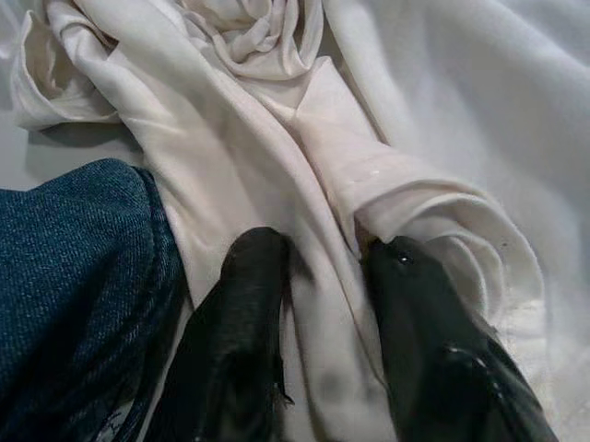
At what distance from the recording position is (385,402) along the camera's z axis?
0.253 feet

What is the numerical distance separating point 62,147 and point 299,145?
0.315 feet

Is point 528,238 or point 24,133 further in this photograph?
point 24,133

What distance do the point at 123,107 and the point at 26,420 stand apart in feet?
0.289

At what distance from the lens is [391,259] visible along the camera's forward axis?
0.077 metres

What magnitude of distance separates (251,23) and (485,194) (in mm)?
94

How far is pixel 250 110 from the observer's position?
0.341 ft

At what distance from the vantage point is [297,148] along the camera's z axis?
0.326 feet

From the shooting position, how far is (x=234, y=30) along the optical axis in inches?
5.07

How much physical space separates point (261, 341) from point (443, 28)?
0.099 m

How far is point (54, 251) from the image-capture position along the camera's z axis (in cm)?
7.4

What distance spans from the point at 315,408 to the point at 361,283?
28 millimetres

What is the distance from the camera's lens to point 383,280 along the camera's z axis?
0.249 feet

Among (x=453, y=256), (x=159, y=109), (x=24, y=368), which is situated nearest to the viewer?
(x=24, y=368)

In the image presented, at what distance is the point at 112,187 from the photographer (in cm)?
9.9

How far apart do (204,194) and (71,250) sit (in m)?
0.042

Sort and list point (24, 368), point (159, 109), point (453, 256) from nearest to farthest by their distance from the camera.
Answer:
point (24, 368) < point (453, 256) < point (159, 109)

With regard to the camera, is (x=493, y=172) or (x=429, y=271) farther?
(x=493, y=172)

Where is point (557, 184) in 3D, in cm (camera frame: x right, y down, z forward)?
(6.9, -1.0, 9.9)

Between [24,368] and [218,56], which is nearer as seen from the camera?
[24,368]

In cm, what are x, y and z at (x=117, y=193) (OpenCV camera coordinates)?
(-4.6, -0.7, 9.7)

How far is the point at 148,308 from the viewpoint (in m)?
0.090

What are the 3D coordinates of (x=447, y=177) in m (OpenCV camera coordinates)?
(0.034, -0.010, 0.084)
